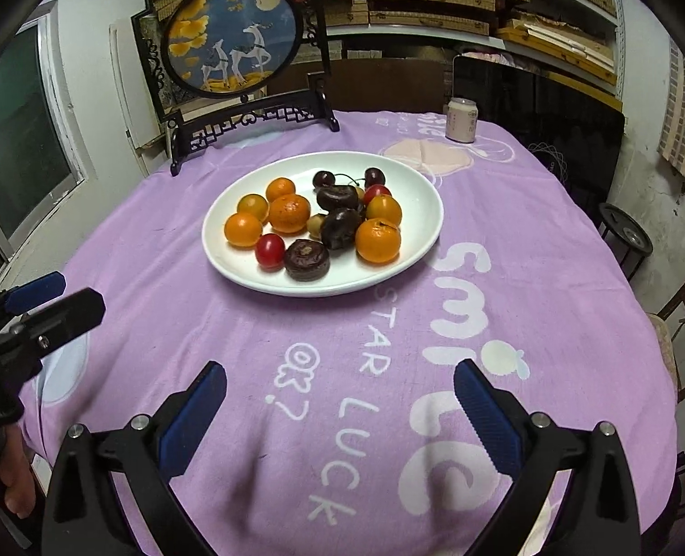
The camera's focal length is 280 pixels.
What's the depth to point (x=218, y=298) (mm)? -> 242 mm.
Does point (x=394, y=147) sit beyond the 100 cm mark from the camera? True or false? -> False.
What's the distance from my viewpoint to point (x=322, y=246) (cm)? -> 23.9 cm.
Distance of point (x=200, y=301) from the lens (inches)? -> 9.4 in.
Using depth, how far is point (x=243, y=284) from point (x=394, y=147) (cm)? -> 38.4 cm.
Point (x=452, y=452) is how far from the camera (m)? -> 0.138 m.
